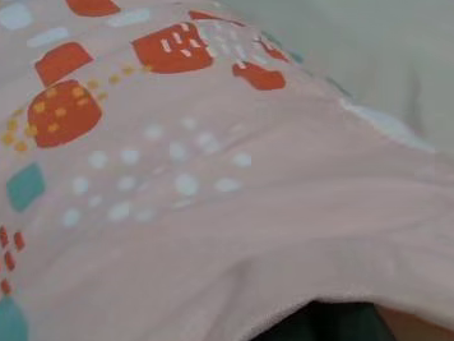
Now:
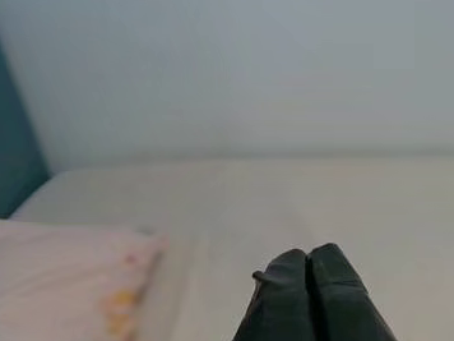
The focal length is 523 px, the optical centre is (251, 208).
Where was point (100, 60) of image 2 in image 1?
out of view
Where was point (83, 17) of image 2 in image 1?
out of view
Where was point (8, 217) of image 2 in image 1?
out of view
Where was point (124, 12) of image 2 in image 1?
out of view
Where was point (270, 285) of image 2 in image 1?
on the gripper
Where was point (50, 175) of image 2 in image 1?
out of view
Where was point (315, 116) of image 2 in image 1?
out of view
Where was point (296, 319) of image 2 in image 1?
on the gripper
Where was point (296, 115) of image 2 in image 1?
out of view
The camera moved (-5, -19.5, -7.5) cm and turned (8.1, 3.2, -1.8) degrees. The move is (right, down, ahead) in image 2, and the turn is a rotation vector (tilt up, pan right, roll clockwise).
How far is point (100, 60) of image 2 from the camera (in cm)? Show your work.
Match in image 1: out of view, so can't triangulate
Depth: about 90.5 cm
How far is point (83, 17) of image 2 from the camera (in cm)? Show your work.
Match in image 1: out of view, so can't triangulate
Depth: about 87.2 cm
